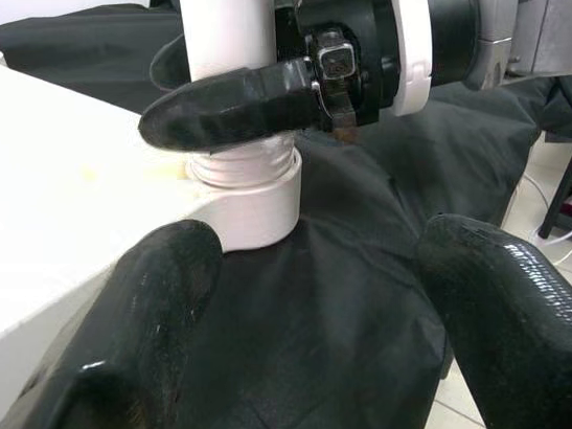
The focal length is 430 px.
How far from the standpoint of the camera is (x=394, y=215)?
0.23 meters

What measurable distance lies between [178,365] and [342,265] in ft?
0.44

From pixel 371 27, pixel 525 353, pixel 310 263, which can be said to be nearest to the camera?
pixel 525 353

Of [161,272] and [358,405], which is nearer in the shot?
[161,272]

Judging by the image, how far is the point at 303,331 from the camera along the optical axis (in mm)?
167

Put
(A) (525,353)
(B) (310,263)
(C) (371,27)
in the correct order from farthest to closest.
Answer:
(B) (310,263) → (C) (371,27) → (A) (525,353)

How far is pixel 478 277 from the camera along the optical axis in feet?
0.24

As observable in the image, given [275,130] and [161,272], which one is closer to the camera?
[161,272]

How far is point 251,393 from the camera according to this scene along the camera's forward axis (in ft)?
0.48

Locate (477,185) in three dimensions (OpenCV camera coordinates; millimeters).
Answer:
(114, -17, 254)

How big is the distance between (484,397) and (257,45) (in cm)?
13.2

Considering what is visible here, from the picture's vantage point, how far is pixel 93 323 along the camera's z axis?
2.37 inches

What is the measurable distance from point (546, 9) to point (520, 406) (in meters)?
0.15

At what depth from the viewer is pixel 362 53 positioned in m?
0.15

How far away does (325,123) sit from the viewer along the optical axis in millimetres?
156

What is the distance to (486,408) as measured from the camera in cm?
7.1

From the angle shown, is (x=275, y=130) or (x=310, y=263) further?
(x=310, y=263)

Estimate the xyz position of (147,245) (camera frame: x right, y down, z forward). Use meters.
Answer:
(-0.026, 0.006, 0.080)

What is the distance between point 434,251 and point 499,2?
0.345 ft

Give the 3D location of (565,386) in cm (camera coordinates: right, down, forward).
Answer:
(3.7, 2.3, 5.6)

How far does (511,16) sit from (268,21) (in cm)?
8.6

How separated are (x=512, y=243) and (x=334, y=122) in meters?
0.09

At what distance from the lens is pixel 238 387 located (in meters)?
0.15
